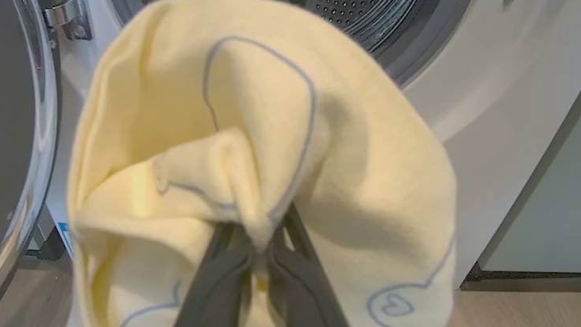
The clothes near (x=248, y=109) are at a depth of 3.4 inches.
In this image, the depth of the spot at pixel (x=35, y=274) is roughly 24.7 inches.
A string stretched from the clothes near (x=248, y=109) to the spot at pixel (x=215, y=28) would measure 0.9 inches.
The image puts the spot at pixel (x=463, y=28) at a depth of 14.5 inches.
Comparing how far the spot at pixel (x=469, y=122) and the spot at pixel (x=185, y=188) are from the camera, the nearer is the spot at pixel (x=185, y=188).
The spot at pixel (x=410, y=194) is at a depth of 3.7 inches.
